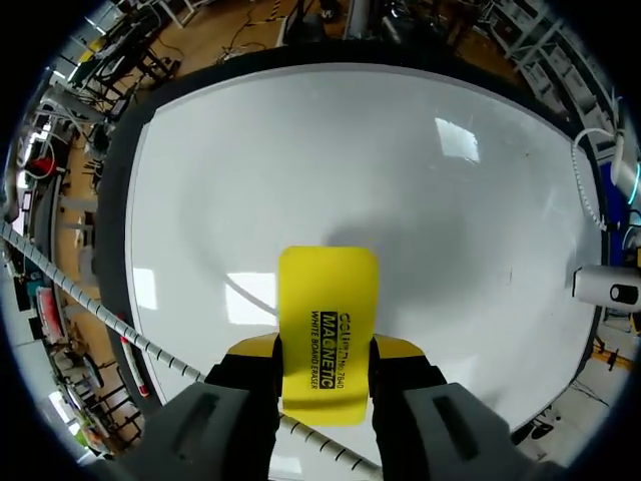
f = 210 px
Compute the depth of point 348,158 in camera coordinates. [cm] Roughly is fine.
17cm.
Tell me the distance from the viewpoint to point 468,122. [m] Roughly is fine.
0.16m.
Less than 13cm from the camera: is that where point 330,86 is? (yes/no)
No.
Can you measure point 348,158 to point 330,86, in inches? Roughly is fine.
3in.
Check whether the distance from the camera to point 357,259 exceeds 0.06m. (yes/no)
Yes.
